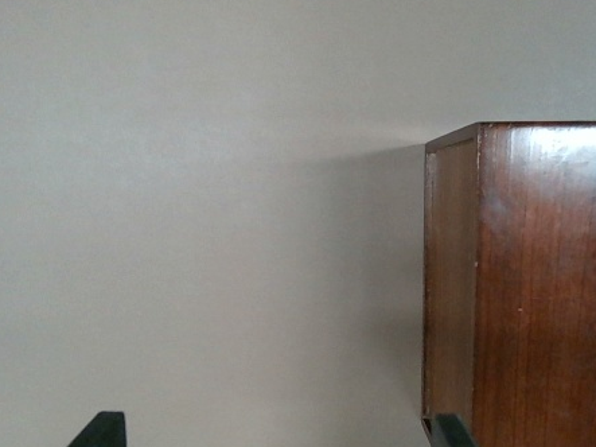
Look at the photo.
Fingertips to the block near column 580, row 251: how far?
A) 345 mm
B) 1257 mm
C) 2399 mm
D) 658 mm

A

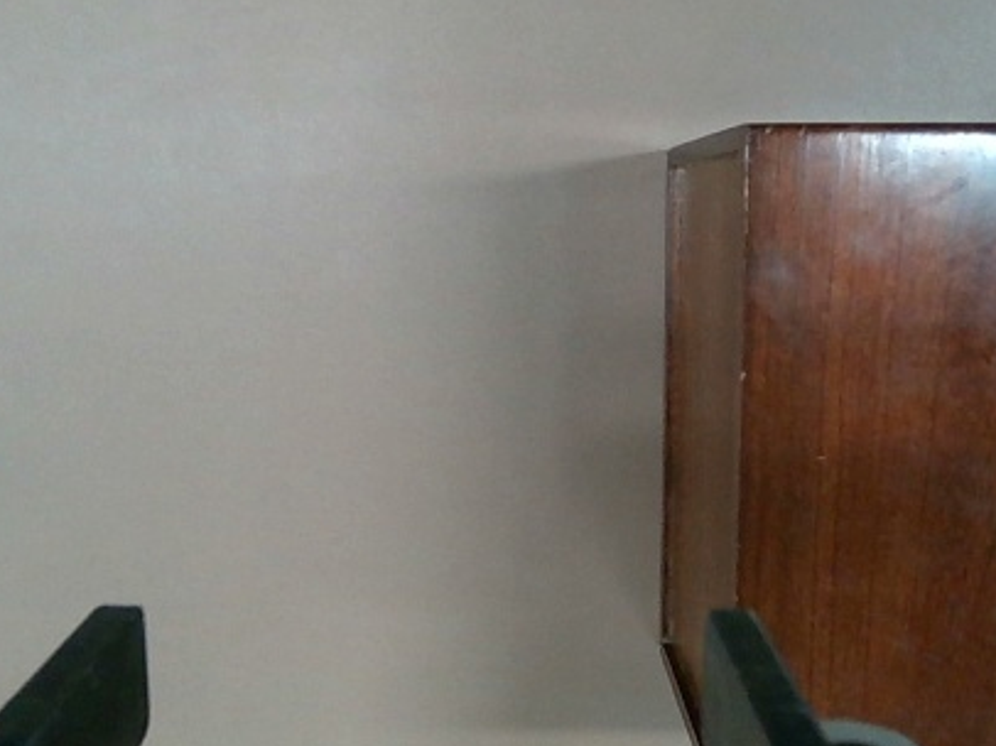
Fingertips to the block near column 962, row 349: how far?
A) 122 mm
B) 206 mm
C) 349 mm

C

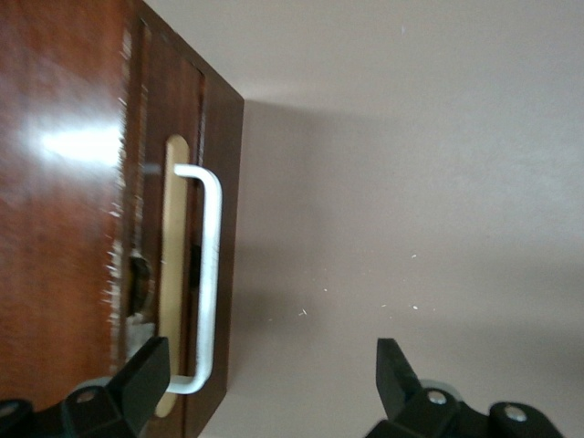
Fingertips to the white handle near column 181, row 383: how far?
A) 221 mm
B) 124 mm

B

